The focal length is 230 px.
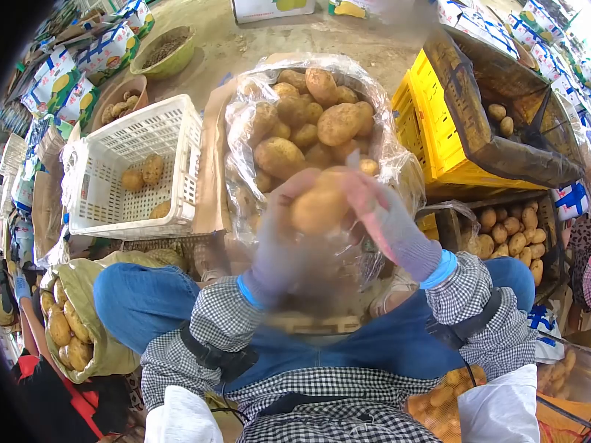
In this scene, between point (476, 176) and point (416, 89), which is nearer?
point (476, 176)

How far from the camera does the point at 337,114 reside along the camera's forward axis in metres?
0.466

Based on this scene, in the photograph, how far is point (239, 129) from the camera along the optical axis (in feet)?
1.444

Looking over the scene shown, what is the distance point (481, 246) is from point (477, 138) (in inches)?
14.71

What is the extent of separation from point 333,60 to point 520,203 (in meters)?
0.923

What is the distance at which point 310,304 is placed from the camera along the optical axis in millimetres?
698

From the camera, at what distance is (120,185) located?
2.645ft

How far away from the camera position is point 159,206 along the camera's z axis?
73.1 cm

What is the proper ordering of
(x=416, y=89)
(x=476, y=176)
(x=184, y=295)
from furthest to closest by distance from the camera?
(x=416, y=89) > (x=476, y=176) > (x=184, y=295)

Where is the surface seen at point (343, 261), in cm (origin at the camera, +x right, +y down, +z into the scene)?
(9.4, 7.9, 43.5)

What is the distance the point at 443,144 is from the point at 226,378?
26.67 inches

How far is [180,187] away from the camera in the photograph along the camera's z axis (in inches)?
18.84

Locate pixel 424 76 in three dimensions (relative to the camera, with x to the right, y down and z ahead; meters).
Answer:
(0.380, -0.456, 0.510)

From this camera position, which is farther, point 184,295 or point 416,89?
point 416,89

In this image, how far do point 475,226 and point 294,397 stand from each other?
0.621 metres

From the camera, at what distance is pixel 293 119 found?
482 mm

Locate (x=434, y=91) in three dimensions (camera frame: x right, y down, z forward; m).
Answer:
(0.380, -0.375, 0.475)

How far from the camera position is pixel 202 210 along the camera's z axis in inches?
21.34

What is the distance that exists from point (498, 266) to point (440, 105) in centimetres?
44.7

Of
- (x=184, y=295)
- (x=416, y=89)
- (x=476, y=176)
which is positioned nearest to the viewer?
(x=184, y=295)

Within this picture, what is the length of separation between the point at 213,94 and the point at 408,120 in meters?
0.639

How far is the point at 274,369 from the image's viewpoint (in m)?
0.356
